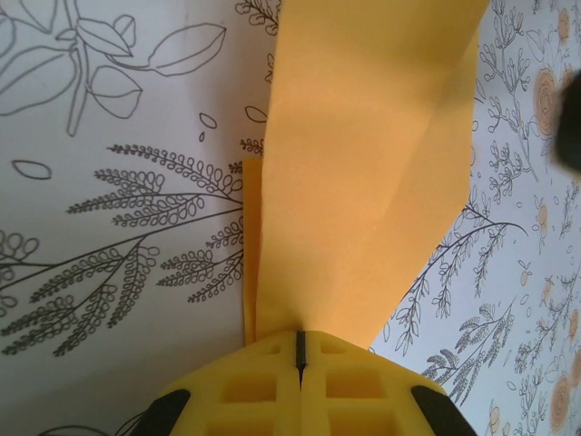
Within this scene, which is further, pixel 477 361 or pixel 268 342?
pixel 477 361

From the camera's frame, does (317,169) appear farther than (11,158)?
Yes

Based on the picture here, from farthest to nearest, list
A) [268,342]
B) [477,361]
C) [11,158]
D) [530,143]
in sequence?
[530,143]
[477,361]
[268,342]
[11,158]

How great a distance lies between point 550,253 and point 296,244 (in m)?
0.21

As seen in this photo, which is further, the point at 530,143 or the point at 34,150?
the point at 530,143

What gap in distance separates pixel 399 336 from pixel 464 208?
0.06m

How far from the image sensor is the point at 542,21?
0.20m

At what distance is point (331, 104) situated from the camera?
89 mm

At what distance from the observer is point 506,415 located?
18.7cm

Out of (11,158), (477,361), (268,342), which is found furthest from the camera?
(477,361)

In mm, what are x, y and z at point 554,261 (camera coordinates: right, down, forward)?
(166, 27, 223)

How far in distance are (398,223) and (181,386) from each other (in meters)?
0.08

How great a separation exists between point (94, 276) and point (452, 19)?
0.13 meters

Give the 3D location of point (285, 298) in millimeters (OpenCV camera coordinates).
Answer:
(-2, 20, 91)

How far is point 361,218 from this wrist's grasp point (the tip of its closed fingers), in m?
0.04

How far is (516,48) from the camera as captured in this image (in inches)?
6.97

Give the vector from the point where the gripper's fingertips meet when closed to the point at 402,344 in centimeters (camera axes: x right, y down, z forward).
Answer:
(3.8, 1.1, 3.4)

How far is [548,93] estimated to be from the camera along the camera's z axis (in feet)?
0.68

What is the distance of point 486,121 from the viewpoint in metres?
0.16

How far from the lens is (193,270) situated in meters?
0.08

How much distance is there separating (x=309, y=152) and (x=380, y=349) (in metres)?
0.07

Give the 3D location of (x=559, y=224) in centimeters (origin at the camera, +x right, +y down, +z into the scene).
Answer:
(17.2, 0.4, 22.6)

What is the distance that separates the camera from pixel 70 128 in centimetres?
6.4

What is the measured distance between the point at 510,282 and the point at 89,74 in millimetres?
201

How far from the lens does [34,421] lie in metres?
0.06

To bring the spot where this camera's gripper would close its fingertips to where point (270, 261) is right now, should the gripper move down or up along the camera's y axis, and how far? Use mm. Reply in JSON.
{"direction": "up", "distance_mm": 24}

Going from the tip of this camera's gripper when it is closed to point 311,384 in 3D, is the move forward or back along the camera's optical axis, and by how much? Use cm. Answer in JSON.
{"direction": "back", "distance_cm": 3.0}
